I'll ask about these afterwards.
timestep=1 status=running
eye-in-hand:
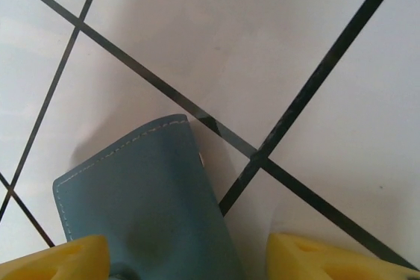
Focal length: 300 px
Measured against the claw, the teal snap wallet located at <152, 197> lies left.
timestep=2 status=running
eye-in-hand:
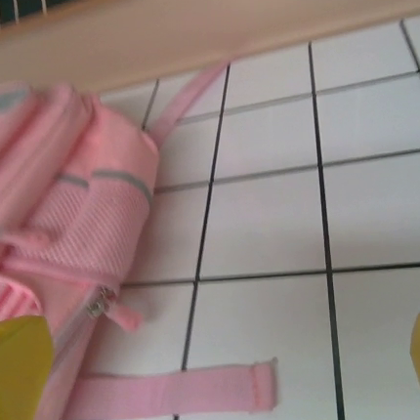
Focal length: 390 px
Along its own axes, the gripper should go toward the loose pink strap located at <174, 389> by 1 inch to the left and 6 inches down.
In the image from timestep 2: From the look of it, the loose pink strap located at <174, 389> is 10 inches from the camera.
